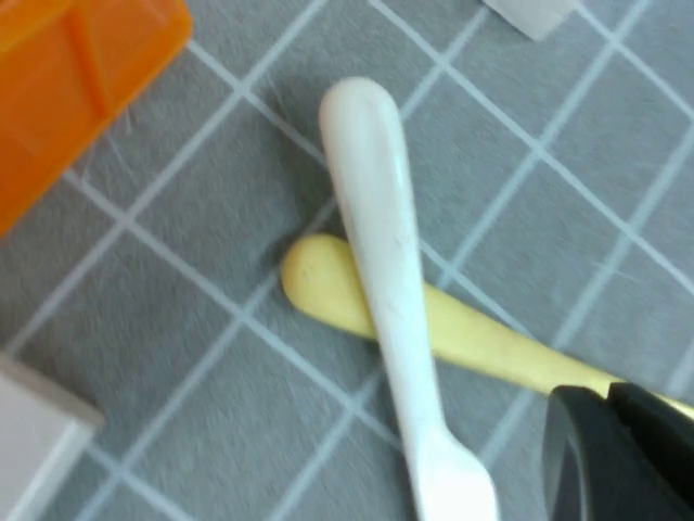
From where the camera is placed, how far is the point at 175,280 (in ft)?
0.638

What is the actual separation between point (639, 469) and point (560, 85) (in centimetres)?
17.9

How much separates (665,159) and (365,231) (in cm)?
11.9

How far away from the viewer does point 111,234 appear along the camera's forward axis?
0.631ft

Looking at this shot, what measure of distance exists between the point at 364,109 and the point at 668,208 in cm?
11.8

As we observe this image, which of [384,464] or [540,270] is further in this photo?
[540,270]

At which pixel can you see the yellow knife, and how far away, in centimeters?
(324,287), 20.0 centimeters

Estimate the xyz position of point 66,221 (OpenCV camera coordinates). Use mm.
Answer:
(-80, -14, 190)

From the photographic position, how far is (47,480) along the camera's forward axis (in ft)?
0.523

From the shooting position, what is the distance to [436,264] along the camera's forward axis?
213mm

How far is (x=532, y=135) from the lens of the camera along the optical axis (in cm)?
22.8

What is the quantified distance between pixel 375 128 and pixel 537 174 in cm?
6.3

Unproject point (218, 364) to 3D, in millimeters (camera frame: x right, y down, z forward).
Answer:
(-37, 28, 193)

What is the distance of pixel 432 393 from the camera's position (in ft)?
0.656

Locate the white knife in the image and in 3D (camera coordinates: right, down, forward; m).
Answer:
(373, 217), at (0.009, -0.016, 0.197)

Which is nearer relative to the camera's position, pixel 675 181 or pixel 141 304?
pixel 141 304

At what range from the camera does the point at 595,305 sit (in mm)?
223

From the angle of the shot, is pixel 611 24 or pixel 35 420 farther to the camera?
pixel 611 24

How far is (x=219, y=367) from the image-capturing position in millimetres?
193
